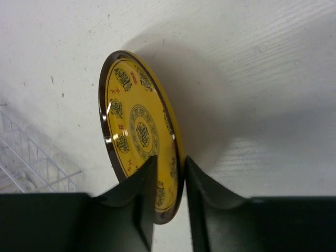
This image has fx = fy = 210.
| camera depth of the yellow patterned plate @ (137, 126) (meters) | 0.20 |
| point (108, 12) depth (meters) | 0.19 |
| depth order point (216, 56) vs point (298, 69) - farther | point (216, 56) |
